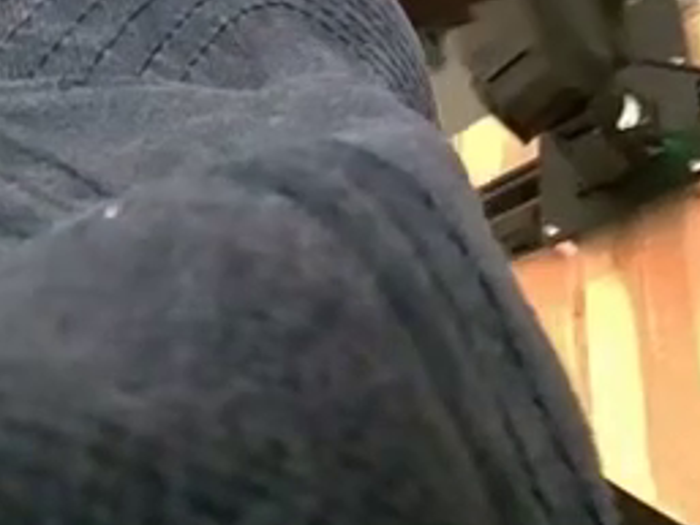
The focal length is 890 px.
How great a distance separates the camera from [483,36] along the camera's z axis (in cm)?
55.5

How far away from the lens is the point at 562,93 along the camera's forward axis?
1.834 feet

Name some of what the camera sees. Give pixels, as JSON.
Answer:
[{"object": "hat", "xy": [25, 365]}]

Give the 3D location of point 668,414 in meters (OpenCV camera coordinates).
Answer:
(0.180, 0.086, 0.512)

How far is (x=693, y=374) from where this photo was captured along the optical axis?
517 mm

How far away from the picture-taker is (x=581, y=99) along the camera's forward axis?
582mm

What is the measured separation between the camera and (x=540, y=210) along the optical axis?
669 millimetres

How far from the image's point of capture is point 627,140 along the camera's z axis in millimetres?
613

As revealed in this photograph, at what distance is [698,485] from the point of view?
1.554ft

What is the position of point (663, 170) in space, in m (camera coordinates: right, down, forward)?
(0.211, -0.063, 0.607)

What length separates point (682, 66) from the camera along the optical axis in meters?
0.631
